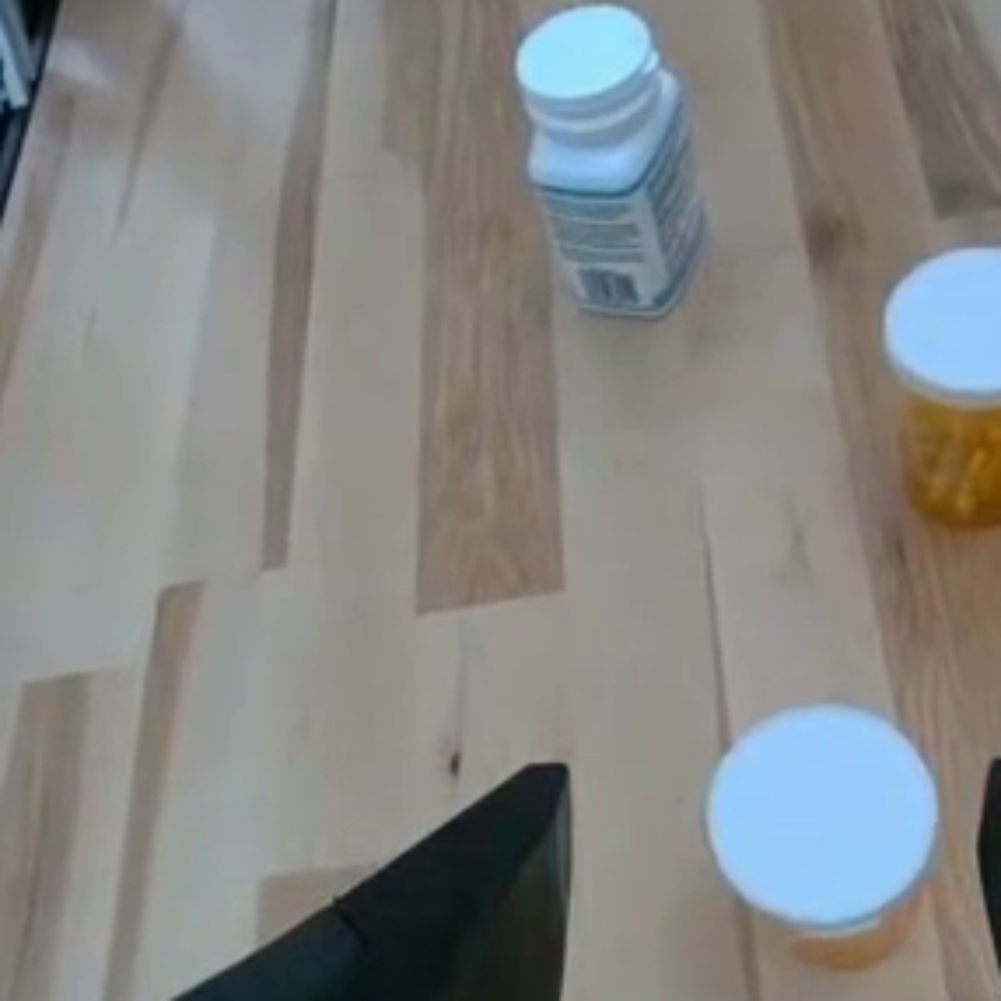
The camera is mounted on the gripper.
[request] Given that the white bottle at (607, 159) won't move, must the white cap at (824, 792) go left or right to reach it?
[a] right
[b] left
[reply] b
[request] is the white cap at (824, 792) narrow enough for a gripper opening of 9 centimetres?
[a] Yes
[b] No
[reply] a
[request] For moving the white cap at (824, 792) to the white bottle at (607, 159), state the direction in the image: up or down.
[a] up
[b] down
[reply] a
